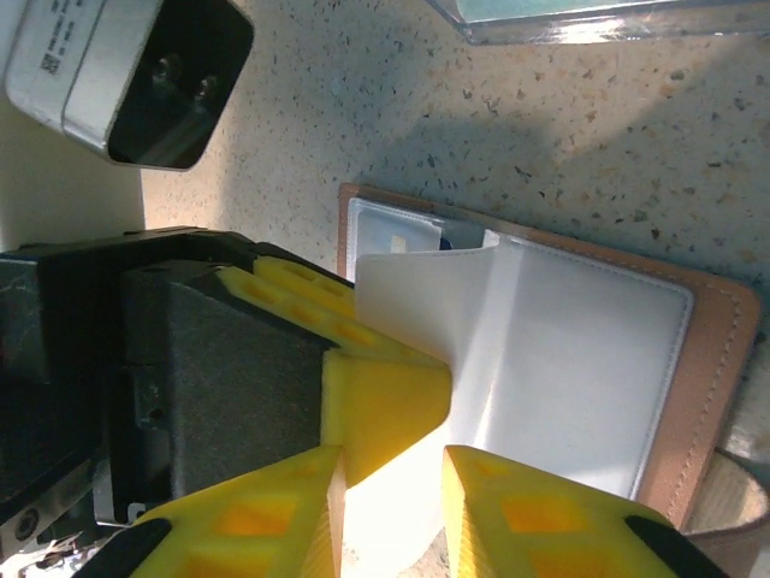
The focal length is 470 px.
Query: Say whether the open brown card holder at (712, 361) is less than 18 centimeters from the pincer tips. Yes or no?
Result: Yes.
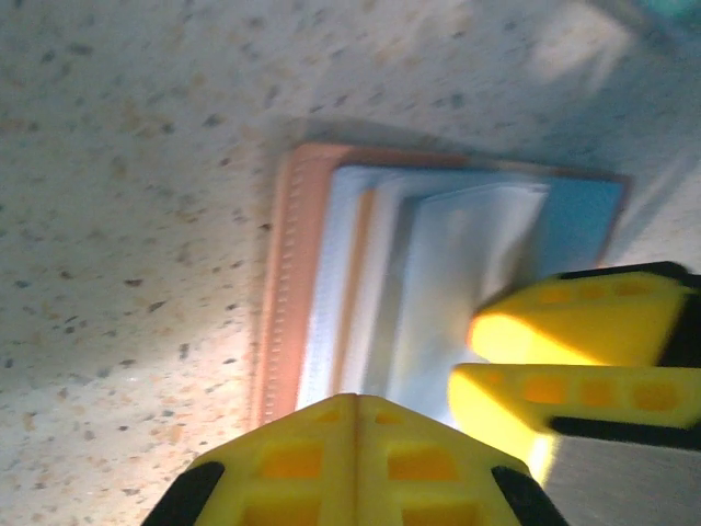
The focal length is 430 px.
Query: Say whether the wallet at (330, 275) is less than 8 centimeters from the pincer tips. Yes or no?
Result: Yes.
